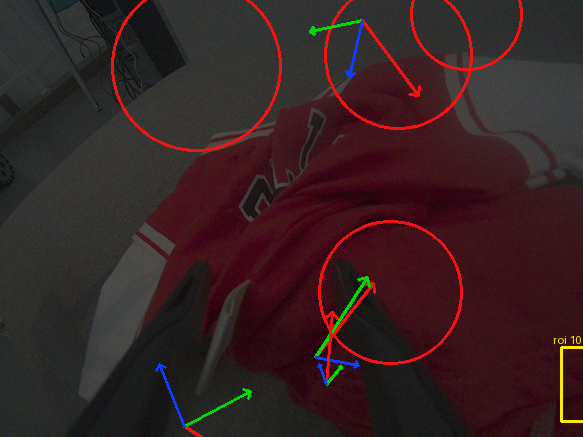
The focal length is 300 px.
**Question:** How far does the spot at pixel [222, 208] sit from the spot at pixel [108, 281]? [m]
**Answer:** 0.110 m.

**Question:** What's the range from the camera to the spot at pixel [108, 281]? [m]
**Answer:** 0.196 m.

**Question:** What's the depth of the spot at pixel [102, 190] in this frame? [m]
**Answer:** 0.297 m.

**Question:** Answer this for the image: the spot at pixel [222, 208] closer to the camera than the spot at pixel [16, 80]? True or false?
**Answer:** True.

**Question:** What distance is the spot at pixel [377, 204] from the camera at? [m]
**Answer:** 0.125 m.

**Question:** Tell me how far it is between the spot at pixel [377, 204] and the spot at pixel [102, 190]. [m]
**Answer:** 0.289 m.

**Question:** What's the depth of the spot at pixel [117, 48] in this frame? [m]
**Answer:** 1.189 m.

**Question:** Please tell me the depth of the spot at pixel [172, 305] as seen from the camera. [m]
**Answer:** 0.080 m.

